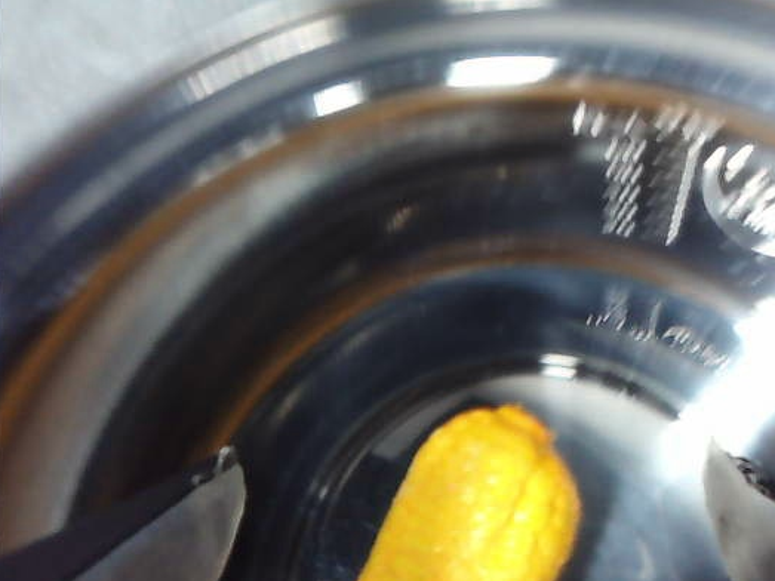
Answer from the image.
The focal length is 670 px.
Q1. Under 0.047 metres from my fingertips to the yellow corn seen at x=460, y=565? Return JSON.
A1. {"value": true}

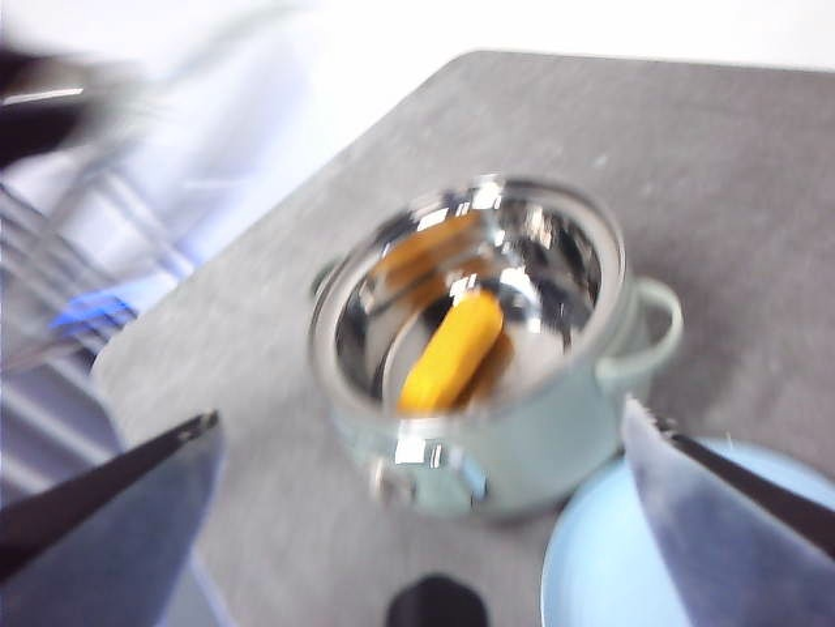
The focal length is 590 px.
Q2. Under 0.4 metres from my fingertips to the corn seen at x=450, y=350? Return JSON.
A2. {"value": true}

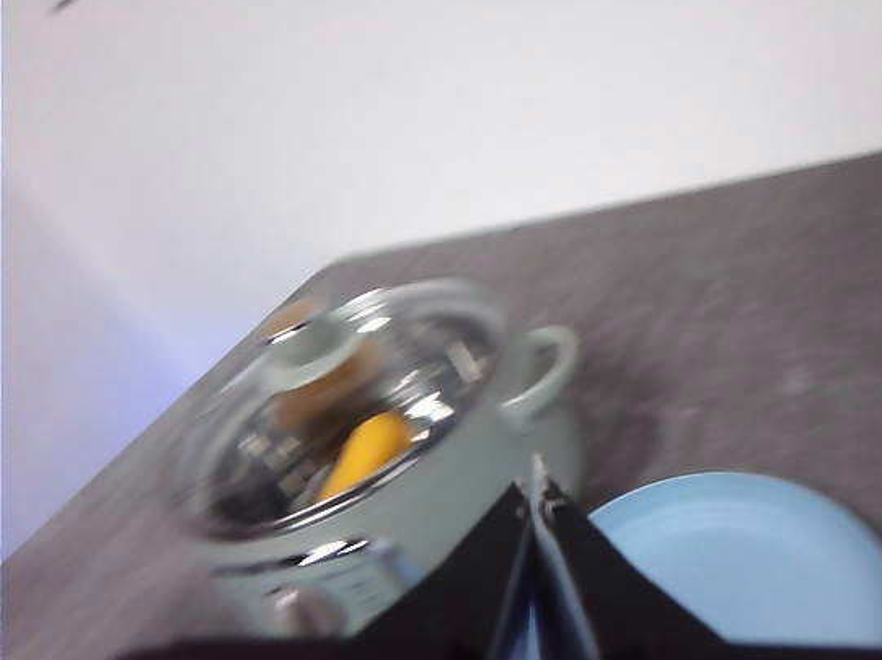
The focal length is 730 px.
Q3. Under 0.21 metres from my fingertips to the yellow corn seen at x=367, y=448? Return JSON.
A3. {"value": false}

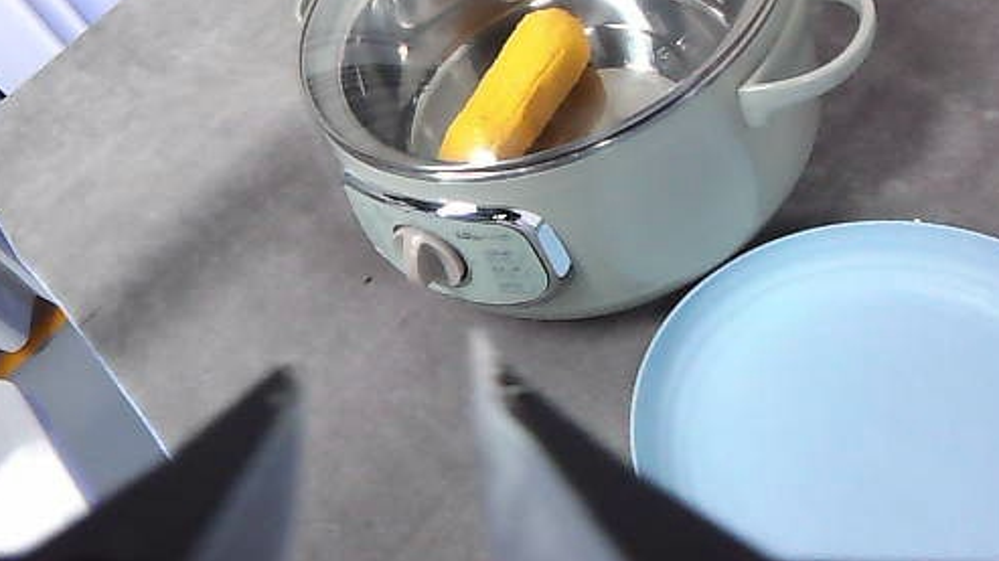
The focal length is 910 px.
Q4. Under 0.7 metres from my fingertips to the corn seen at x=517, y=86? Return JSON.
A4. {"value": true}

